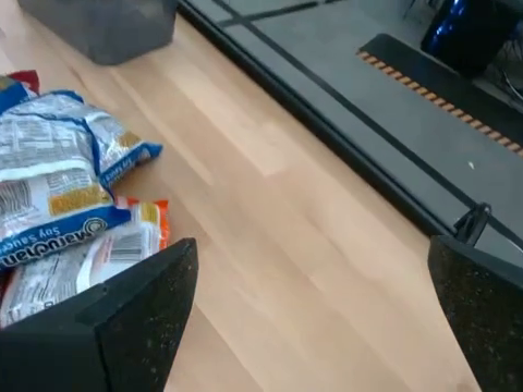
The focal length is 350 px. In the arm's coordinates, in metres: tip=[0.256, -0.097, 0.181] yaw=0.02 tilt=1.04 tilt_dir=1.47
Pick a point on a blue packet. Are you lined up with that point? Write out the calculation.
Blue packet: at (15, 179)
Where the gripper would land if lowered vertically: (241, 379)
Error right in the picture ≈ -0.167 m
Error up in the picture ≈ 0.098 m
Picture right, in the arm's axes = (cos(yaw), sin(yaw)) = (cos(0.02), sin(0.02)) = (1.000, 0.020)
Picture up, in the arm's axes = (-sin(yaw), cos(yaw)) = (-0.020, 1.000)
Move = error right × picture right + error up × picture up = -0.167 × (1.000, 0.020) + 0.098 × (-0.020, 1.000) = (-0.169, 0.095) m
Goal = tip + move = (0.256, -0.097) + (-0.169, 0.095) = (0.087, -0.002) m
Distance to move = √((-0.169)² + 0.095²) = 0.194 m
Lined up (within 0.02 m)? 0.194 ≥ 0.02, so no
